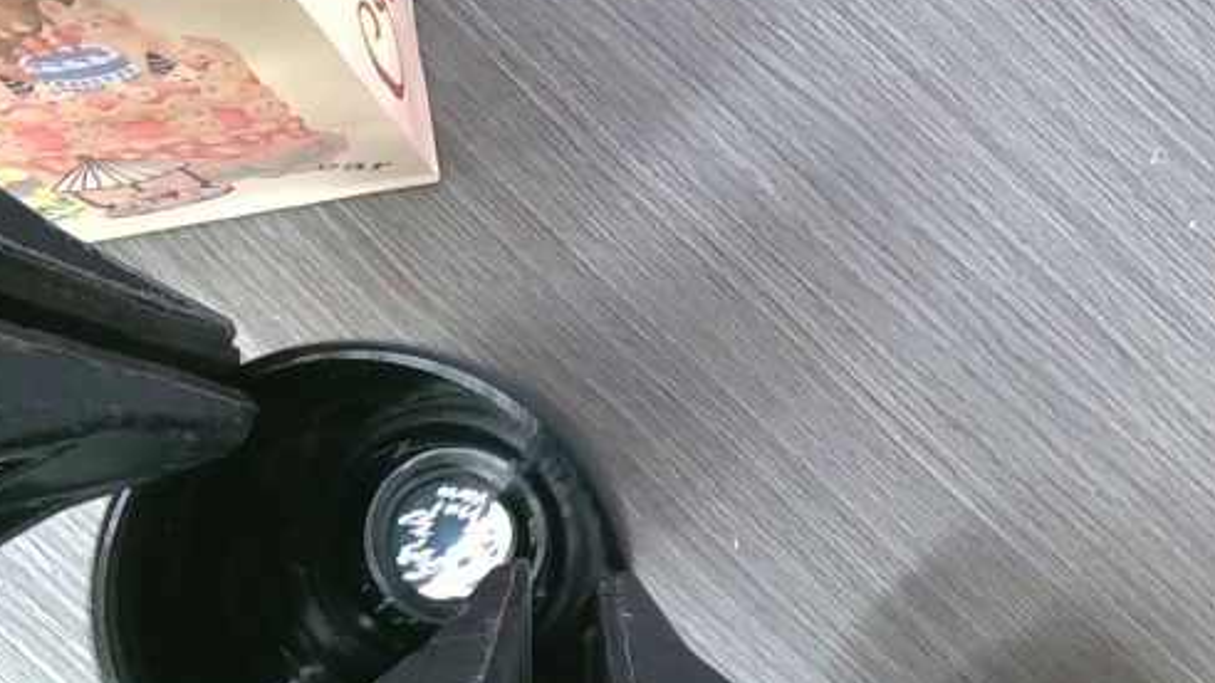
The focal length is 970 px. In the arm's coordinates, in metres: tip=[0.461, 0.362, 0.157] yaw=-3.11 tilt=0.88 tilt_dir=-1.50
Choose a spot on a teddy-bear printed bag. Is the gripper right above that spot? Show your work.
Teddy-bear printed bag: pixel (149, 55)
Spot straight below the gripper: (594, 539)
Error right in the picture: about -0.080 m
Error up in the picture: about 0.097 m
Picture right, in the arm's axes = (cos(yaw), sin(yaw)) = (cos(-3.11), sin(-3.11)) = (-1.000, -0.032)
Picture up, in the arm's axes = (-sin(yaw), cos(yaw)) = (0.032, -1.000)
Move = error right * picture right + error up * picture up = -0.080 * (-1.000, -0.032) + 0.097 * (0.032, -1.000) = (0.083, -0.094) m
Target = tip + move = (0.461, 0.362) + (0.083, -0.094) = (0.544, 0.268) m
Length of the move = sqrt(0.083^2 + (-0.094)^2) = 0.125 m
Lined up (within 0.02 m)? 0.125 >= 0.02, so no
